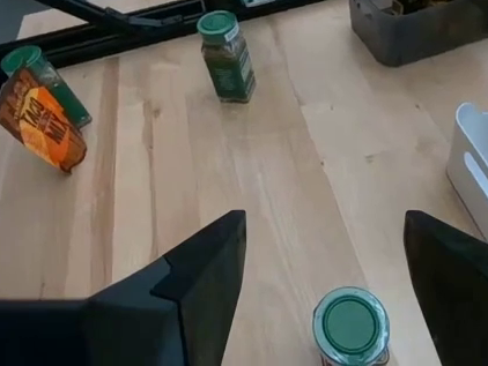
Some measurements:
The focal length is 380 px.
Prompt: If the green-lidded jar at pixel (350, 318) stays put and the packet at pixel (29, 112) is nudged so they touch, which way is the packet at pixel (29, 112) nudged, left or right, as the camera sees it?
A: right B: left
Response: A

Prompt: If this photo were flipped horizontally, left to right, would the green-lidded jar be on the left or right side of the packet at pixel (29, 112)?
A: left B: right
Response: A

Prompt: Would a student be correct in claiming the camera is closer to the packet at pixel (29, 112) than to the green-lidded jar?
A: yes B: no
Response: B

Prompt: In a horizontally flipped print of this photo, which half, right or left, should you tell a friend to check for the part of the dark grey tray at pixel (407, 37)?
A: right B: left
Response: B

